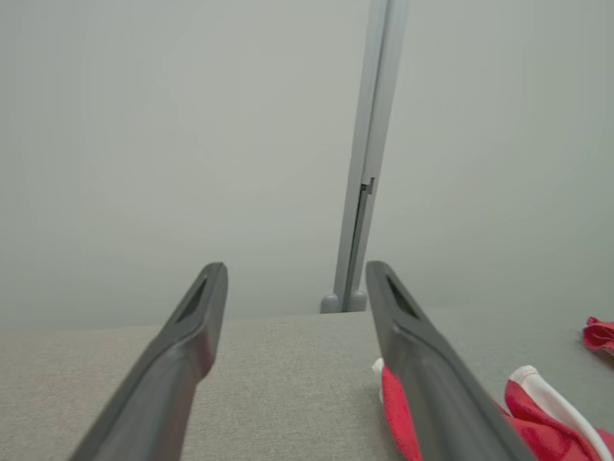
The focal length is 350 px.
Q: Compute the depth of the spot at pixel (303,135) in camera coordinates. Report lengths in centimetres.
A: The depth is 63.4cm.
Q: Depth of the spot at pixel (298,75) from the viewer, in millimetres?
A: It's 598mm away.
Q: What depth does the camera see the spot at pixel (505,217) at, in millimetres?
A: It's roughly 809mm from the lens.
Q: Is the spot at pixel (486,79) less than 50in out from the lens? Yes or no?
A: Yes.
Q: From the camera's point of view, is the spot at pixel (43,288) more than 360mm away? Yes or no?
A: Yes.
